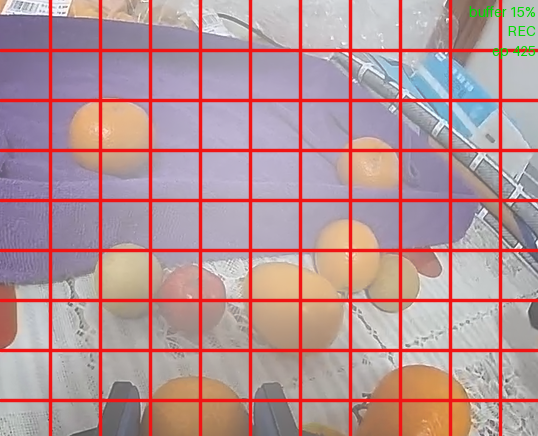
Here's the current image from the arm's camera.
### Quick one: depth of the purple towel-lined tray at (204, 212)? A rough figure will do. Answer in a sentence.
The range from the camera to the purple towel-lined tray at (204, 212) is 17 centimeters.

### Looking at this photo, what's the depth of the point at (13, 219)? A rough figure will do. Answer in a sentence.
The distance between the lens and the point at (13, 219) is 13 centimeters.

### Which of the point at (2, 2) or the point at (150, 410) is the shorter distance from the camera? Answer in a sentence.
Of the point at (2, 2) and the point at (150, 410), nearest the camera position is the point at (150, 410).

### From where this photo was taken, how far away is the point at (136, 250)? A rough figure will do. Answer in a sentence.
The camera's distance to the point at (136, 250) comes out to 15 centimeters.

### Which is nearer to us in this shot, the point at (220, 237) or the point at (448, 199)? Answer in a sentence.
Comparing the point at (220, 237) and the point at (448, 199), the smaller distance from the camera belongs to the point at (220, 237).

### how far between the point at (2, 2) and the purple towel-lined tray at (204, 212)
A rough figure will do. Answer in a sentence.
The vector from the point at (2, 2) to the purple towel-lined tray at (204, 212) has a length of 30 centimeters.

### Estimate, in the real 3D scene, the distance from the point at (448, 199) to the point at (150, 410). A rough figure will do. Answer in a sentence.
In the real scene, the point at (448, 199) and the point at (150, 410) are separated by 22 centimeters, point to point.

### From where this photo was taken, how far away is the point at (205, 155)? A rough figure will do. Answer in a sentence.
The distance between the lens and the point at (205, 155) is 25 centimeters.

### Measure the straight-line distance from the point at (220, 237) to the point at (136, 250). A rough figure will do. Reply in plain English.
Straight-line distance, the point at (220, 237) to the point at (136, 250): 4 centimeters.

